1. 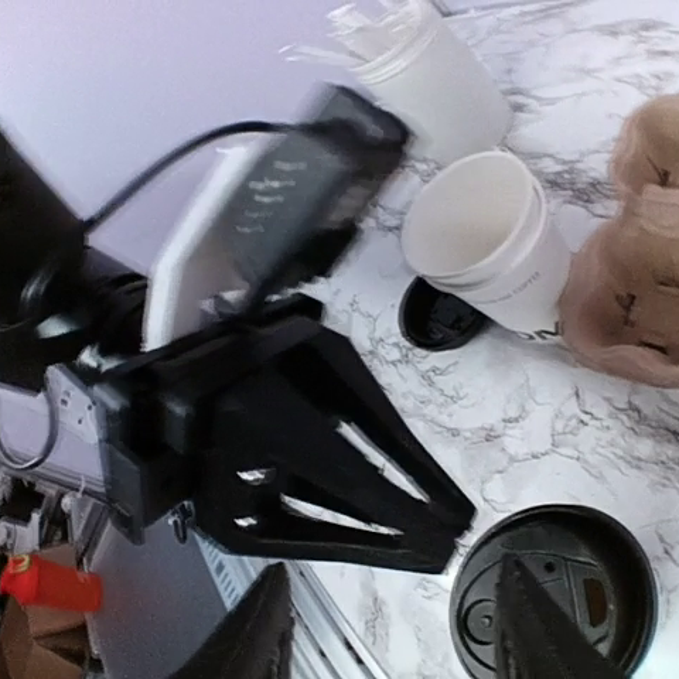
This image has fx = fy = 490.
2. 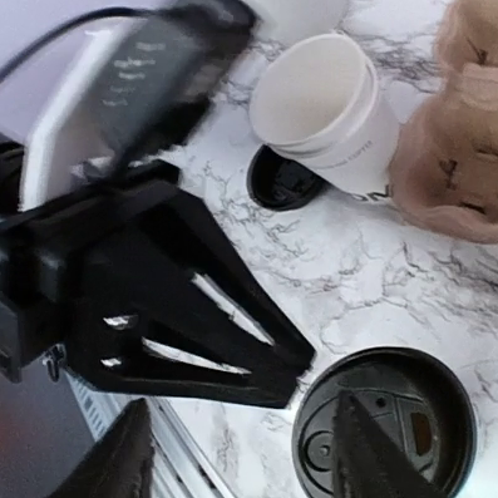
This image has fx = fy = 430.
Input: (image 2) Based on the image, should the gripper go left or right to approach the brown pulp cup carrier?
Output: Right.
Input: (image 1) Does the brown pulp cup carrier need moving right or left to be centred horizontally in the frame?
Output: Left.
